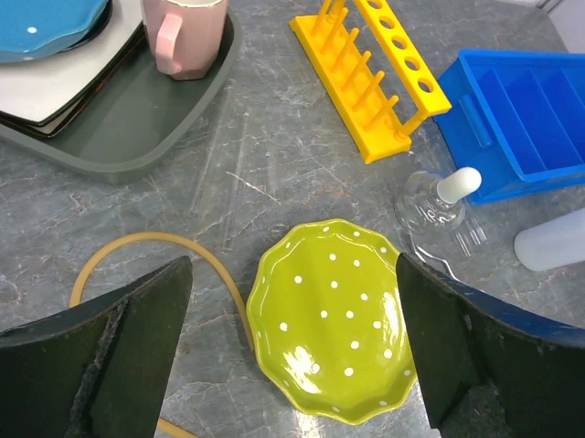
Are my finger tips less than 4 inches off from the yellowish hose seen at (x=139, y=237)?
Answer:
no
does the dotted yellow-green plate seen at (x=334, y=315) fall within 6.6 inches of gripper tips
Answer:
no
